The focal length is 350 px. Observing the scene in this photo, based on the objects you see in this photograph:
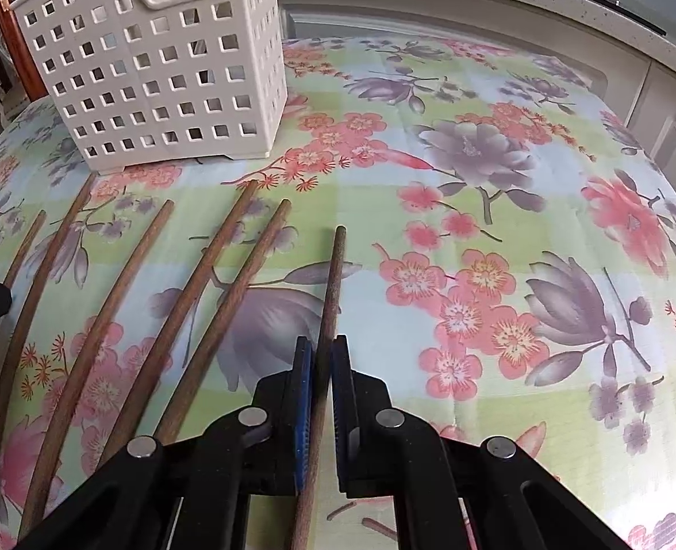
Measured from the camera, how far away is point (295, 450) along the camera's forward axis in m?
0.07

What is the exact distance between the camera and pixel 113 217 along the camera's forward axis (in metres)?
0.18

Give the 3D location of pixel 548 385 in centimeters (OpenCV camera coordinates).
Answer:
(8.6, 4.6, 12.2)

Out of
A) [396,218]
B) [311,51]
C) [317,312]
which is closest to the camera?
[317,312]

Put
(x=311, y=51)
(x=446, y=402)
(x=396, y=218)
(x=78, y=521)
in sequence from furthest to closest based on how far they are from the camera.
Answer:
(x=311, y=51)
(x=396, y=218)
(x=446, y=402)
(x=78, y=521)

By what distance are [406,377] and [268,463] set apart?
0.07 metres

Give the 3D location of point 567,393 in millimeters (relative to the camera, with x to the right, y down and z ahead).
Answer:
(95, 50, 119)

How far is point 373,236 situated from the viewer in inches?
6.61

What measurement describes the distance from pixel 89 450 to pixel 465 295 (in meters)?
0.18

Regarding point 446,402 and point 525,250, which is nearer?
point 446,402

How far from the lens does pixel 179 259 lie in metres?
0.16

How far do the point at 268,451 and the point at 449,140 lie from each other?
0.695ft

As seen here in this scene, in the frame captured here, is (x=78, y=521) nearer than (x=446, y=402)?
Yes

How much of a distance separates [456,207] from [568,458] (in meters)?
0.13

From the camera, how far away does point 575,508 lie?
45 mm

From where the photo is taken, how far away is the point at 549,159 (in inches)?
8.06

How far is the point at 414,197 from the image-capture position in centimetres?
18.3

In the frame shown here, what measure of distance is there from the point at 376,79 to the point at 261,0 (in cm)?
14.7

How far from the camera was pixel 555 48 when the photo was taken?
15.09 inches

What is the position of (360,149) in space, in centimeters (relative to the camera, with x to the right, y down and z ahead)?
(1.4, -7.7, 20.9)

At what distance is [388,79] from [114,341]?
0.919ft

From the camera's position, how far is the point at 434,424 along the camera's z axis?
0.12 m

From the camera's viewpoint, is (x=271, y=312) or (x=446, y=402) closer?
(x=446, y=402)
